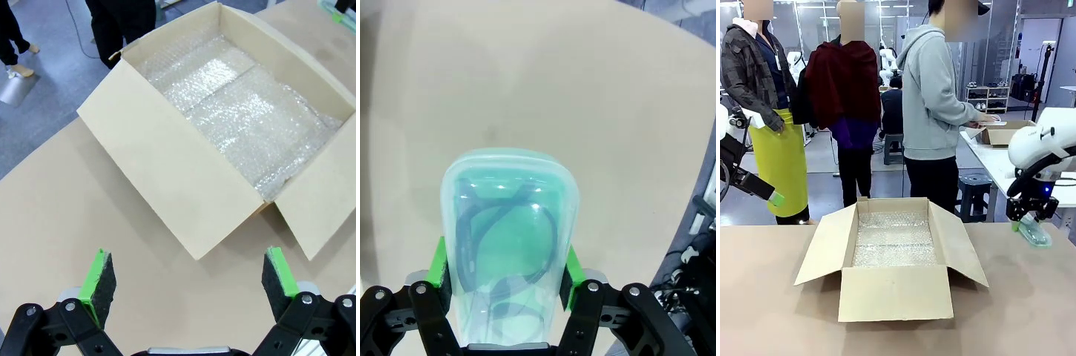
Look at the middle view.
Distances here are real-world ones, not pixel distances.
point [497, 202] distance from point [533, 46] = 6 inches.
distance from camera to the case at pixel [509, 178] = 4 inches.
depth separation point [452, 277] to point [533, 46] = 3 inches.
closer to camera (point [566, 216] vs point [380, 40]) = Point [566, 216].
